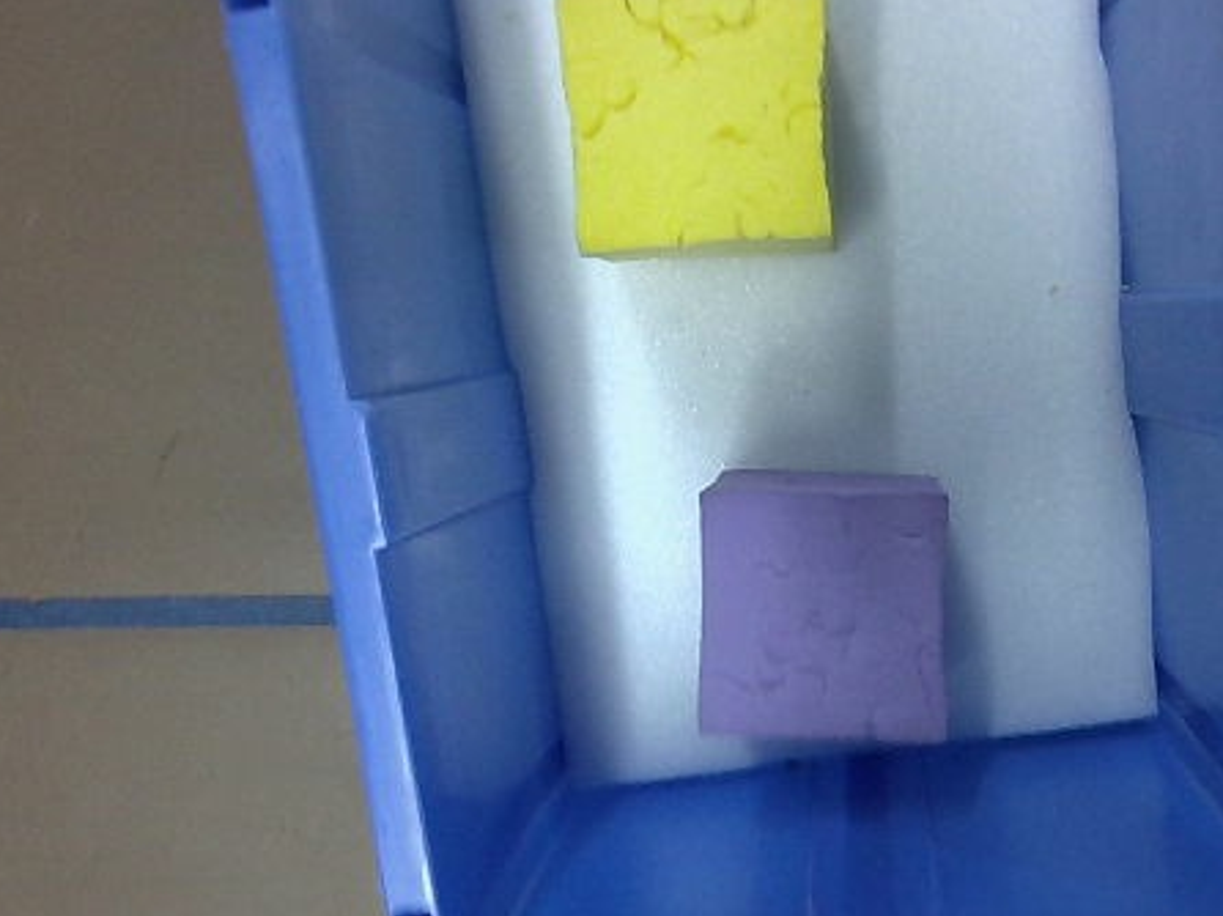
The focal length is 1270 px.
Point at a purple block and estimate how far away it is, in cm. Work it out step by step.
Position in the image: (821, 610)
Edges: (703, 607), (944, 607)
Size in pixels = 944 - 703 = 241 px
Actual size: about 5.7 cm
Distance from the camera = focal length * actual size / size in pixels = 1270 * 5.7 / 241 = 30.0 cm
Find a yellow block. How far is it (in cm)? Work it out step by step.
Position in the image: (700, 113)
Edges: (571, 119), (825, 101)
Size in pixels = sqrt((825 - 571)^2 + (119 - 101)^2) = 255 px
Actual size: about 5.7 cm
Distance from the camera = focal length * actual size / size in pixels = 1270 * 5.7 / 255 = 28.4 cm
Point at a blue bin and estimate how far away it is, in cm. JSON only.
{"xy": [330, 379], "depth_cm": 24.9}
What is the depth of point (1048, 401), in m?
0.35
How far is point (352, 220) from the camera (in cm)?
26.2
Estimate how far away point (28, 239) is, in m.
0.39
